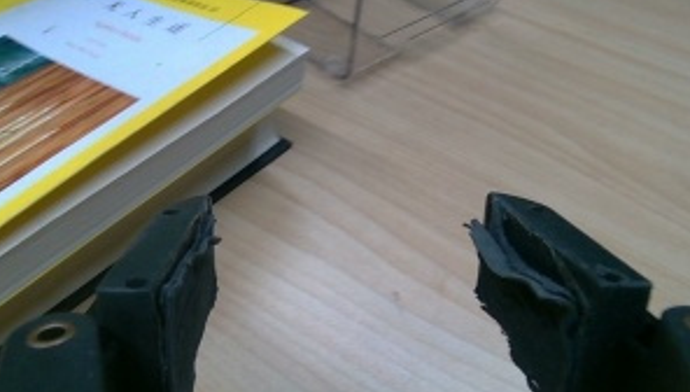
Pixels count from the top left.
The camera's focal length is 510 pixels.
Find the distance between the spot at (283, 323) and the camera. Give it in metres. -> 0.172 metres
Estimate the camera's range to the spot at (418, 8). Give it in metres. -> 0.328 metres
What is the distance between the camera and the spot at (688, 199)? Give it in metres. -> 0.235 metres
